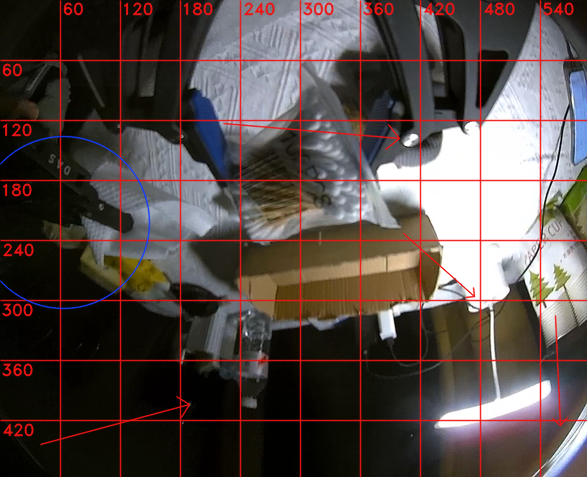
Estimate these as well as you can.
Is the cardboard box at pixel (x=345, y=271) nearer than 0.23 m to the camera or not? no
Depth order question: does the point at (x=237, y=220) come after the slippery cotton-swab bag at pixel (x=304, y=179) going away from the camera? yes
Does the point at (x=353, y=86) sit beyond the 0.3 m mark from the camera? no
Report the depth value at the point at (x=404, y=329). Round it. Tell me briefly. Somewhere near 0.56 m.
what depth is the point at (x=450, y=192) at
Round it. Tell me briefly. The depth is 0.23 m.
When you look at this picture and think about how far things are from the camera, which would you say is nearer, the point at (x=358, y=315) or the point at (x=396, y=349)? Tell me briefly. That would be the point at (x=358, y=315).
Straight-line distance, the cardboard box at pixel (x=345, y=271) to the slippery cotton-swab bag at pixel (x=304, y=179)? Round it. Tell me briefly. Straight line: 0.28 m.
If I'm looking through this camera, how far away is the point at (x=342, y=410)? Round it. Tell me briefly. I'd say 0.53 m.
